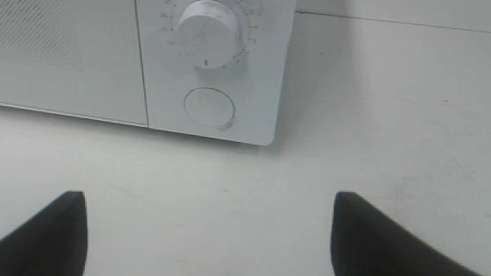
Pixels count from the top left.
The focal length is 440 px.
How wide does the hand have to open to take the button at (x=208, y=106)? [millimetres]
36

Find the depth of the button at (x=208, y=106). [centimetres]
30.2

